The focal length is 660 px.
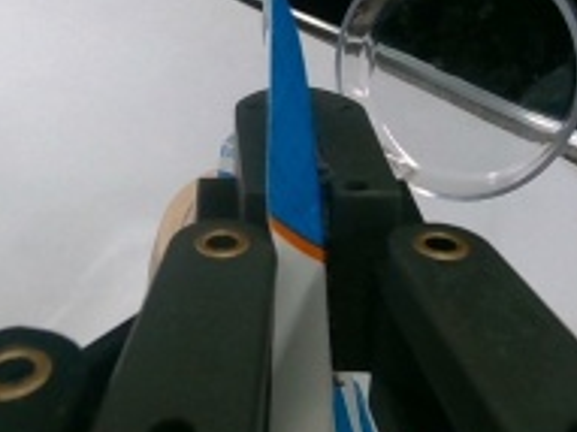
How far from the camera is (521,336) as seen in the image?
0.07 metres

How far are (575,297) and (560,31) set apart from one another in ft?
0.72

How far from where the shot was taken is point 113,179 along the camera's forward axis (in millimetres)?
327

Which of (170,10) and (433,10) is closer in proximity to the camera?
(433,10)

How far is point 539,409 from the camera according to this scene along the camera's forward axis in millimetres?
56

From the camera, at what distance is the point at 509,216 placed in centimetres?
39.1

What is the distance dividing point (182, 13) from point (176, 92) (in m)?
0.08

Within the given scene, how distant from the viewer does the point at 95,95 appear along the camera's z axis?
1.181 feet

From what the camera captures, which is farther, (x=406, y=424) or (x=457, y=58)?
(x=457, y=58)

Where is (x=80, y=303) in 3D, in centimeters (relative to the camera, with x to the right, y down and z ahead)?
(-9.0, 3.7, 28.0)

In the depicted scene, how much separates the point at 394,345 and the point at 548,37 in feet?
0.48

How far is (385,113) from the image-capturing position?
0.732 feet

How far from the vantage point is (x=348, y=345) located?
9.1cm

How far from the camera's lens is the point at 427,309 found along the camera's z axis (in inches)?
2.72

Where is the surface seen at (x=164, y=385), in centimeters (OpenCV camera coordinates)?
(-1.1, 1.5, 5.8)

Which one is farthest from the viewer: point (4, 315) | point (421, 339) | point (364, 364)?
point (4, 315)

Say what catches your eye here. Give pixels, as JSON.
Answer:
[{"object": "clear round plastic cup", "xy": [466, 70]}]

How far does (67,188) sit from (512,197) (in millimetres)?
256
